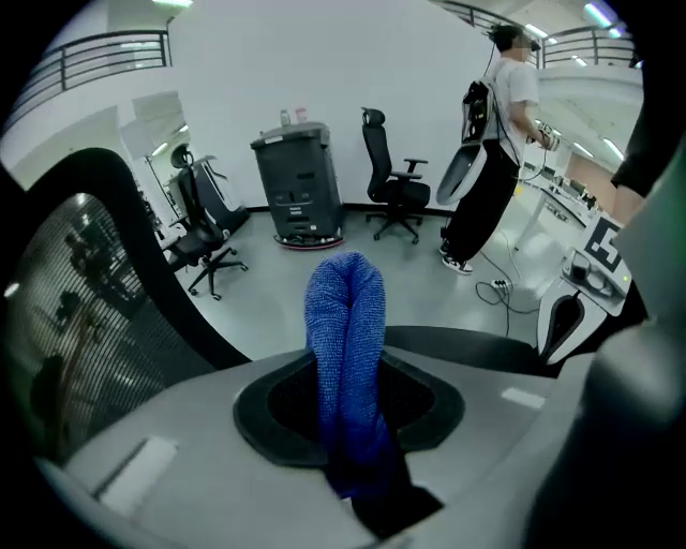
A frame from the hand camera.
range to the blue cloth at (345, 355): 0.08 m
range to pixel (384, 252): 1.44 m
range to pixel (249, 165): 1.67 m
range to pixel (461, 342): 0.15 m
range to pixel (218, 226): 1.15 m
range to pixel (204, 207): 1.03 m
